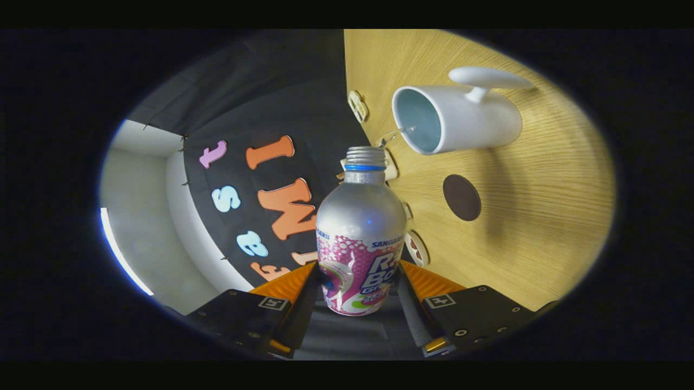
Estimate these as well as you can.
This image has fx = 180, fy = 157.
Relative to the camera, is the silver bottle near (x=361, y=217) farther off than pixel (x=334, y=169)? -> no
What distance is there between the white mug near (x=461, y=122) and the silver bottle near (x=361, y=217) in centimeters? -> 8.3 centimetres
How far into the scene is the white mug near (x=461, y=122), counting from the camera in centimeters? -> 7.2 centimetres
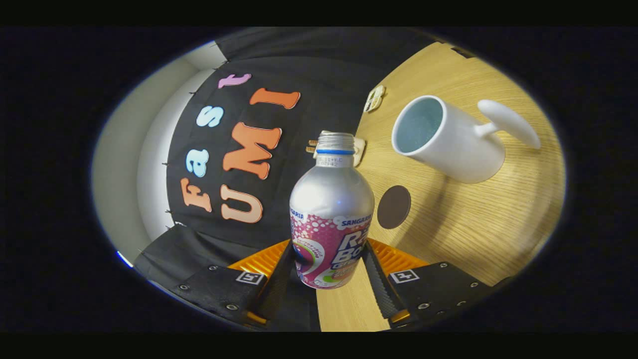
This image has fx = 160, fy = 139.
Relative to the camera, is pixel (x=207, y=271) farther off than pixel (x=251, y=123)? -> no
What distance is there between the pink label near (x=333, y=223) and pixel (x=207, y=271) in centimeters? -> 9.0 centimetres
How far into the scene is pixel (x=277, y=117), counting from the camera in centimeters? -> 78.2 centimetres
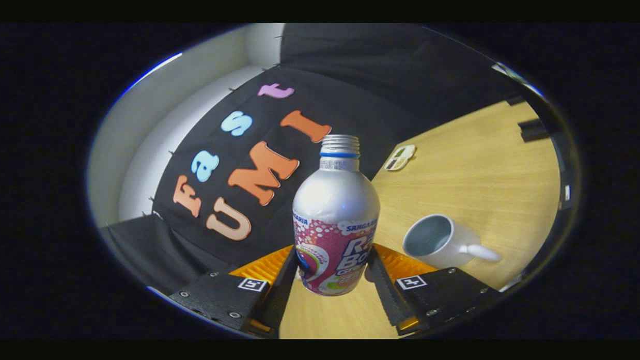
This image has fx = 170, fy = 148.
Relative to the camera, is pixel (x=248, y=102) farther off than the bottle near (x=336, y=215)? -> yes
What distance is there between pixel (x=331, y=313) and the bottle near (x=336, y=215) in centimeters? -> 42.0 centimetres
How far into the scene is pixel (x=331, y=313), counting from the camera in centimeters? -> 29.9 centimetres
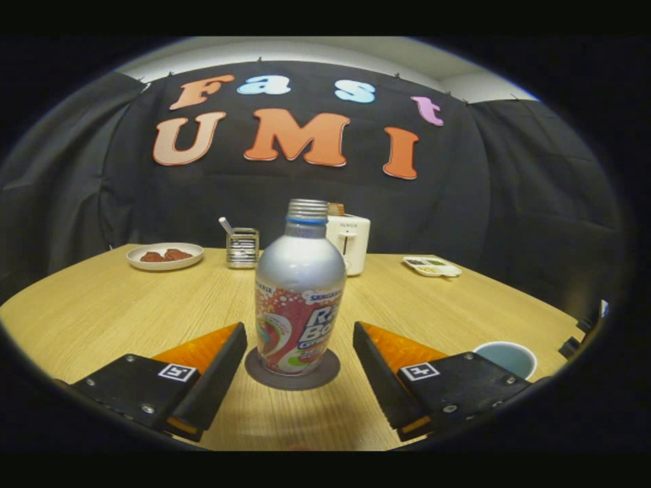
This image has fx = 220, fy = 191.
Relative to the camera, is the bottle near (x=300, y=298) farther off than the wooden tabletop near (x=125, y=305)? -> no
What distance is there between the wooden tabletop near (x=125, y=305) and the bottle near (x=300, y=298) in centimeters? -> 29.6 centimetres
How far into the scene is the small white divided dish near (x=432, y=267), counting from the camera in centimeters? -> 55.6 centimetres
